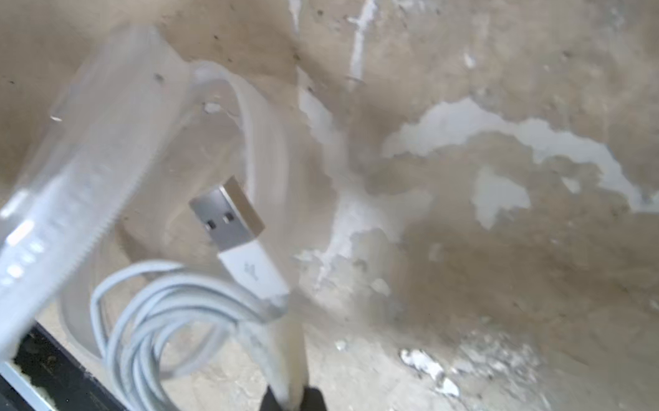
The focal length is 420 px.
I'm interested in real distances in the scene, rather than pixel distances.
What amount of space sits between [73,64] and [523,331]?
0.19m

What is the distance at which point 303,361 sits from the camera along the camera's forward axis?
9.3cm

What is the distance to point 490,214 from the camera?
132mm

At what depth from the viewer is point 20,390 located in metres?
0.20

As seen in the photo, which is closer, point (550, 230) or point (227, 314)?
point (227, 314)

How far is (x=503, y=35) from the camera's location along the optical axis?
12.4 cm

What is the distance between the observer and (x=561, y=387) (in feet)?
0.44

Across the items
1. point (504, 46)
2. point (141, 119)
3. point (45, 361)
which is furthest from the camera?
point (45, 361)

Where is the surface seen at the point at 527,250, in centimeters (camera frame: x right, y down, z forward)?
(5.7, 1.2, 13.1)

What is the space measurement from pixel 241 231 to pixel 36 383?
0.620 ft

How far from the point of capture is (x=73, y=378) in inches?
7.91

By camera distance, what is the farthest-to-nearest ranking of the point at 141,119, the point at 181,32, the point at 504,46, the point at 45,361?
the point at 45,361, the point at 181,32, the point at 504,46, the point at 141,119

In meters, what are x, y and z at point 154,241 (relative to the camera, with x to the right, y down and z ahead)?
(-0.072, 0.014, 0.167)

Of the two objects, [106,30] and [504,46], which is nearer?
[504,46]

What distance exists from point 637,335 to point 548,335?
2.1cm

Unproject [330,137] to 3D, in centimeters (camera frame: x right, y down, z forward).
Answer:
(-0.1, -2.2, 14.1)

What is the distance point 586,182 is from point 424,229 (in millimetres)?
45

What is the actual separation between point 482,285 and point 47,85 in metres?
0.19

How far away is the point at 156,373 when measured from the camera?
0.11 meters

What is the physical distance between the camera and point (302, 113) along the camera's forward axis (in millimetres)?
143

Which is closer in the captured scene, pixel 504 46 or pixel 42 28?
pixel 504 46

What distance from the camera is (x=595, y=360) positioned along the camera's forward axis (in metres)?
0.13
